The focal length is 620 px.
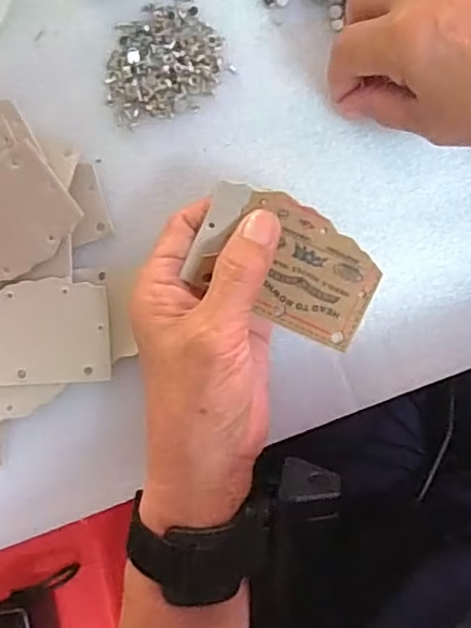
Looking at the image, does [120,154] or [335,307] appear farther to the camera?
[120,154]

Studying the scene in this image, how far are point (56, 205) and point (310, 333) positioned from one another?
15.0cm

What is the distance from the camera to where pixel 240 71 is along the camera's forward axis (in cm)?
34.0

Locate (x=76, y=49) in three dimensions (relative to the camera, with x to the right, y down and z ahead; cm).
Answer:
(-9.2, -15.4, 35.8)

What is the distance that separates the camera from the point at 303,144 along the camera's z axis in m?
0.333

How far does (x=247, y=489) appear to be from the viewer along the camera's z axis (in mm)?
298

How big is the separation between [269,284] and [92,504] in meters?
0.164

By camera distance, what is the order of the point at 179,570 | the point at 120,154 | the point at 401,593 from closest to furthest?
1. the point at 179,570
2. the point at 401,593
3. the point at 120,154

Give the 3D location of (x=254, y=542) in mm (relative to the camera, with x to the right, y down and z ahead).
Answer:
(9, 107, 296)

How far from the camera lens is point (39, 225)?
1.078ft

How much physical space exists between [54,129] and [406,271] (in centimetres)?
21.1

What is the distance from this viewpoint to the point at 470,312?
315mm

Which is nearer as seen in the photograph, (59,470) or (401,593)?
(401,593)

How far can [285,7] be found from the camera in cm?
33.6

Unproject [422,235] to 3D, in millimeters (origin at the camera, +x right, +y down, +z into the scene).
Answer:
(97, -41, 318)

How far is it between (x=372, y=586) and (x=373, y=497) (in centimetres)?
9.1

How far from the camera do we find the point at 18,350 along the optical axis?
33.9cm

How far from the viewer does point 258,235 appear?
27.6 centimetres

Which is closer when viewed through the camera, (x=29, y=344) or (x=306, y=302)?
(x=306, y=302)

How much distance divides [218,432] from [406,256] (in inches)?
5.35

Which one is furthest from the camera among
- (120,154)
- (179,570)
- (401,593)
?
(120,154)

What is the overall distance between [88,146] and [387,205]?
0.170 m

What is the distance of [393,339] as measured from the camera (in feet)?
1.054
